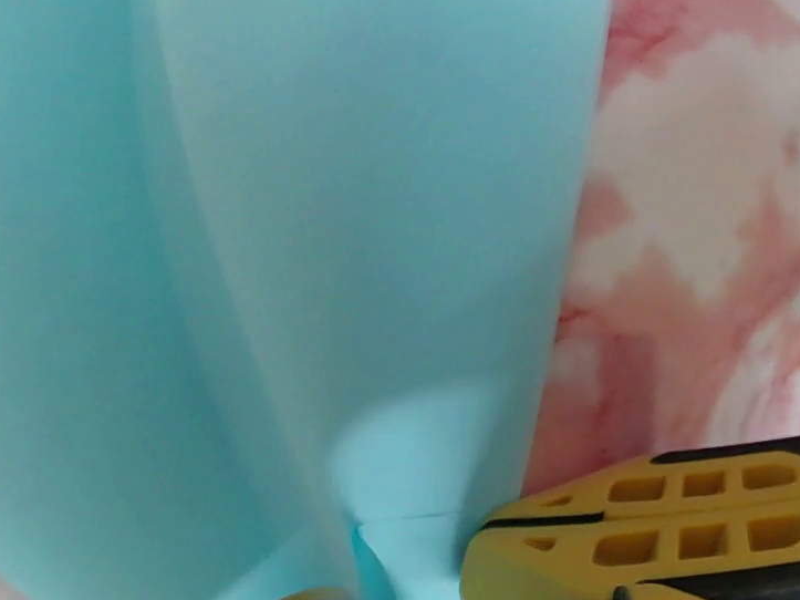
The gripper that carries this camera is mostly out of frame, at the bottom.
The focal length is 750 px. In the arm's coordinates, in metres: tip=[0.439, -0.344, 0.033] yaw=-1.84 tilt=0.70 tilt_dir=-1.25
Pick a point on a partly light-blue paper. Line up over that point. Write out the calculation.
Partly light-blue paper: at (273, 90)
Where the gripper would land: (349, 525)
Gap right in the picture ≈ -0.011 m
Gap up in the picture ≈ 0.066 m
Picture right, in the arm's axes = (cos(yaw), sin(yaw)) = (cos(-1.84), sin(-1.84)) = (-0.266, -0.964)
Picture up, in the arm's axes = (-sin(yaw), cos(yaw)) = (0.964, -0.266)
Move = gap right × picture right + gap up × picture up = -0.011 × (-0.266, -0.964) + 0.066 × (0.964, -0.266) = (0.067, -0.007) m
New position = tip + move = (0.439, -0.344) + (0.067, -0.007) = (0.506, -0.351) m
Length of the move = √(0.067² + (-0.007)²) = 0.067 m
Lined up before moving (within 0.02 m)? 0.067 ≥ 0.02, so no
